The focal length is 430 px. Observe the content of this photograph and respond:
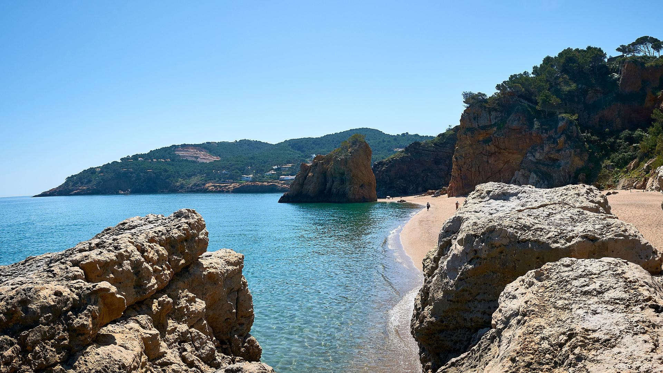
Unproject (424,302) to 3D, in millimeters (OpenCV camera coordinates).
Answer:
(1852, 2303, 8477)

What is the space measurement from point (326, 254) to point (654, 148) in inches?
1319

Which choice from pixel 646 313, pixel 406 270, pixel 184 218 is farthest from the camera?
pixel 406 270

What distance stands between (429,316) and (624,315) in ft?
13.8

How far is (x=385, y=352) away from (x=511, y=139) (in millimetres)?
53378

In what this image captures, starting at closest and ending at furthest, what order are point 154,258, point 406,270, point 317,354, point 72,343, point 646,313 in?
point 646,313 < point 72,343 < point 154,258 < point 317,354 < point 406,270

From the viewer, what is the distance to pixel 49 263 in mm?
5621

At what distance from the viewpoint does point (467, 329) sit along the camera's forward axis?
23.2ft

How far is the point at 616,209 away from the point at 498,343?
2171 cm

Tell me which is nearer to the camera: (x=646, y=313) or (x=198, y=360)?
(x=646, y=313)

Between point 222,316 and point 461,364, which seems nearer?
point 461,364

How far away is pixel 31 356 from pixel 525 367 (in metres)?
4.70

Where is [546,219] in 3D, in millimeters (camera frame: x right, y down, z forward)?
(3466, 537, 6895)

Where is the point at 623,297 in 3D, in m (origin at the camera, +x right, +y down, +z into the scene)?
(2.70, 1.03, 3.96)

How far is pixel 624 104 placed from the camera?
2046 inches

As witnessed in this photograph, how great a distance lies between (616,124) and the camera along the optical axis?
5222 cm

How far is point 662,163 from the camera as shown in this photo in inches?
1191

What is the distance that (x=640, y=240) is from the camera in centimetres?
607

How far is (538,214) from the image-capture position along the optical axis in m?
7.12

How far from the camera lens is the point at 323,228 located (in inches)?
1538

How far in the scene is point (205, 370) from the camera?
6.33 m

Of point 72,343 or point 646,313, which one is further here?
point 72,343

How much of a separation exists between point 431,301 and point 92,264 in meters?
5.61
